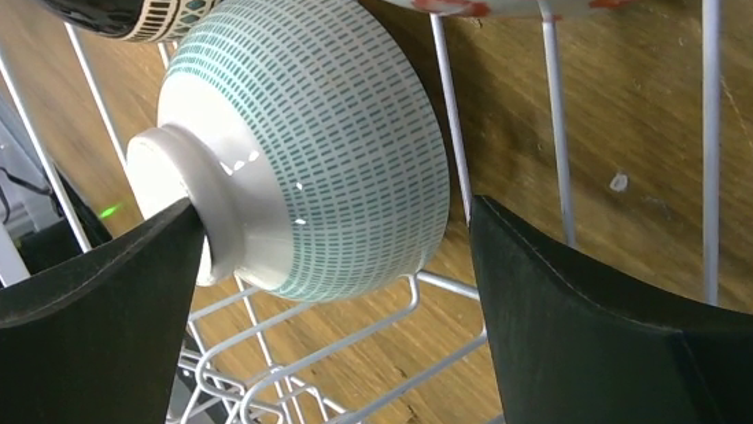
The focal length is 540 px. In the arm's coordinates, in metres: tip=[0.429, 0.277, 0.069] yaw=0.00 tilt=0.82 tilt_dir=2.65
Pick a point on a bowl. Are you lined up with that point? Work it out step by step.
Bowl: pixel (296, 133)
Spot straight below the gripper: (335, 207)
Gap right in the image ≈ -0.009 m
Gap up in the image ≈ 0.022 m
Image right, in the arm's axes = (cos(yaw), sin(yaw)) = (cos(0.00), sin(0.00)) = (1.000, 0.000)
Image up, in the arm's axes = (-sin(yaw), cos(yaw)) = (0.000, 1.000)
Move = gap right * image right + gap up * image up = -0.009 * (1.000, 0.000) + 0.022 * (0.000, 1.000) = (-0.009, 0.022) m
New position = tip + move = (0.429, 0.277) + (-0.009, 0.022) = (0.420, 0.299) m
Distance to move = sqrt((-0.009)^2 + 0.022^2) = 0.024 m
Lined up (within 0.02 m)? 0.024 >= 0.02, so no
